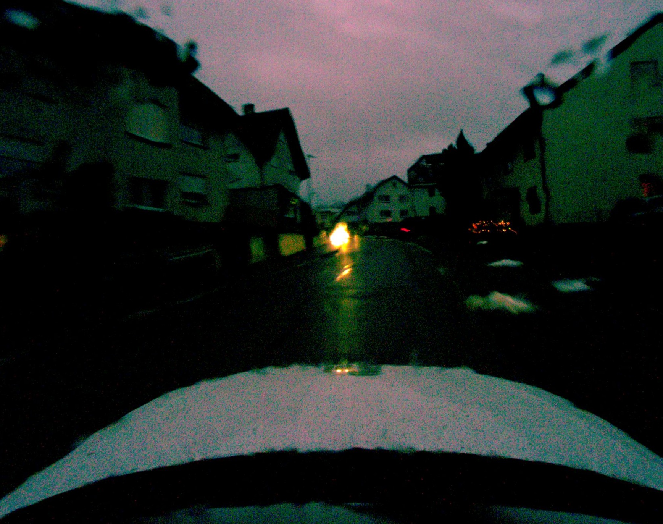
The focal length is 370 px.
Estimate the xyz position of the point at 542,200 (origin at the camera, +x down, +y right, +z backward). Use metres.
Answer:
(-3.06, 10.76, -18.28)

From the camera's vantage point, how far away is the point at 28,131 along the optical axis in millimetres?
11596

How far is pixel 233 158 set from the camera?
29846mm

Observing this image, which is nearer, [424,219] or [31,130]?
[31,130]

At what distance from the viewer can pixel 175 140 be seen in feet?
48.3

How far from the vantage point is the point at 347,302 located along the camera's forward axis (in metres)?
7.87

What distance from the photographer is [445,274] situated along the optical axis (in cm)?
1153

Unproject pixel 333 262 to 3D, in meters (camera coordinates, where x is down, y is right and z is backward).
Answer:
(0.01, 0.09, -17.48)

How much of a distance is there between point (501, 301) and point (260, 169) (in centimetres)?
2700

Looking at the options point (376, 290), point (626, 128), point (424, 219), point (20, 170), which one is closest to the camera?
point (376, 290)

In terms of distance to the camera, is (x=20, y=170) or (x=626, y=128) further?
(x=626, y=128)

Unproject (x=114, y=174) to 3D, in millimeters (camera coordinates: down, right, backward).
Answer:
(-2892, -7305, -12545)

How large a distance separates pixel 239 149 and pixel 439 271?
74.3 ft

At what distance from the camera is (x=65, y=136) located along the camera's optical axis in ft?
41.3

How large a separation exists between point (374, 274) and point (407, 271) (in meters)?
1.12

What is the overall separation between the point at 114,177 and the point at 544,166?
1860 cm

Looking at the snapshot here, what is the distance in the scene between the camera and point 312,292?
9.27m

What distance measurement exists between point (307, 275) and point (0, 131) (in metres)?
10.0

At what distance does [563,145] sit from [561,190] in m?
2.16

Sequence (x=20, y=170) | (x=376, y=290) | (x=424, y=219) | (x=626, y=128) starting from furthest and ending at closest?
1. (x=424, y=219)
2. (x=626, y=128)
3. (x=20, y=170)
4. (x=376, y=290)

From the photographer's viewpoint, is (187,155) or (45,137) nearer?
(45,137)

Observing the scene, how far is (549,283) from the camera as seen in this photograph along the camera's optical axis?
7.80 metres

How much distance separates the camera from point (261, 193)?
77.7ft
